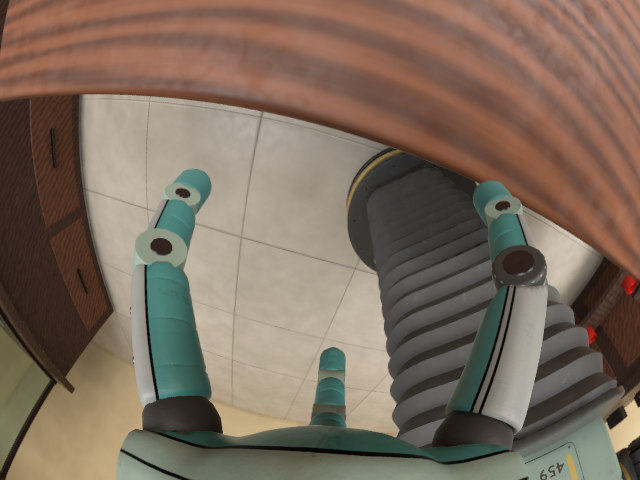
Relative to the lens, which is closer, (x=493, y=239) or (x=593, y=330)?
(x=493, y=239)

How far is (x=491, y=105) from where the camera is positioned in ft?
0.675

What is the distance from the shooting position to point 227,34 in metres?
0.195

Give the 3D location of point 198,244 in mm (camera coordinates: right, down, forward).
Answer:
(-692, 26, 1390)

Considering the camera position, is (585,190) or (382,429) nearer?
(585,190)

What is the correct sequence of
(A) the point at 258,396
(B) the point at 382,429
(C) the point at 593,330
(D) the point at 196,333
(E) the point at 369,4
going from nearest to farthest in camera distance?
(D) the point at 196,333, (E) the point at 369,4, (C) the point at 593,330, (A) the point at 258,396, (B) the point at 382,429

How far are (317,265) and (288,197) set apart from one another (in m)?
0.400

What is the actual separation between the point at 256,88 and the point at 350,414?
2930 mm

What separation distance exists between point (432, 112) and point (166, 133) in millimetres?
1284

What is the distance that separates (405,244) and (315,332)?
128.5 cm

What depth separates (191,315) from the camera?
6.3 cm

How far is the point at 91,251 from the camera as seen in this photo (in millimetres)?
1458

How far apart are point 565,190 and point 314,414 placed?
0.379m

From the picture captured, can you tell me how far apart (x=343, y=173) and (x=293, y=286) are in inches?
27.68

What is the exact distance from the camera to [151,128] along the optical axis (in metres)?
1.062

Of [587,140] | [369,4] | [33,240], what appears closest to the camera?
[369,4]

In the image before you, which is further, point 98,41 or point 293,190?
point 293,190

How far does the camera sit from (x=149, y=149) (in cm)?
112.0

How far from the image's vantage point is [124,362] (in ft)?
7.934

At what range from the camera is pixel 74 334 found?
1.304m

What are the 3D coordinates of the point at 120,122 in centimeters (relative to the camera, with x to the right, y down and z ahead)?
(-108.8, -64.1, 104.3)

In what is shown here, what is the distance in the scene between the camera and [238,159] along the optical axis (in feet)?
3.699

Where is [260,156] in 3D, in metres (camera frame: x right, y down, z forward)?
(-0.266, -0.373, 1.114)
